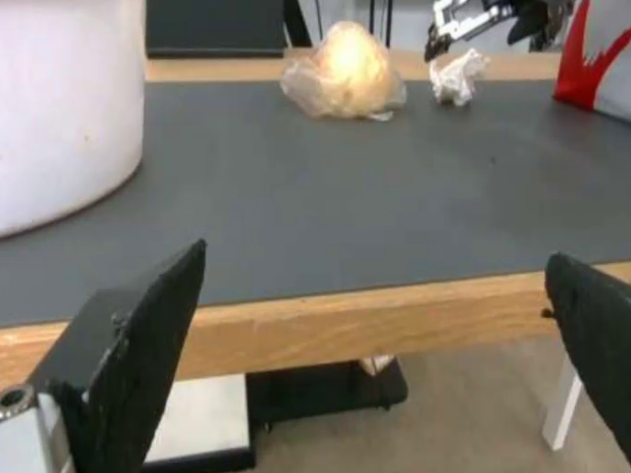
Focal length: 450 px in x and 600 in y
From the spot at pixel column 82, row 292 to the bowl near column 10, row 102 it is 7.3 cm.
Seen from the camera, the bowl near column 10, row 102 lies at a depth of 20.8 cm.
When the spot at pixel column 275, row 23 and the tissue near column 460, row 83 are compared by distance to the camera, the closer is the tissue near column 460, row 83.
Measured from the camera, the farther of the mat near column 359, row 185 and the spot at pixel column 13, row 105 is the mat near column 359, row 185.
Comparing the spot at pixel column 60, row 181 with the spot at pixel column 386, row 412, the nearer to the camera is the spot at pixel column 60, row 181.
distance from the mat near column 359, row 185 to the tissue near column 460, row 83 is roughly 22.4 cm
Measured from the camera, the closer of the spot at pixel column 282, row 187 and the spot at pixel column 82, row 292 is the spot at pixel column 82, row 292.
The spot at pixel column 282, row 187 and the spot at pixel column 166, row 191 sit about 7.2 cm from each other.
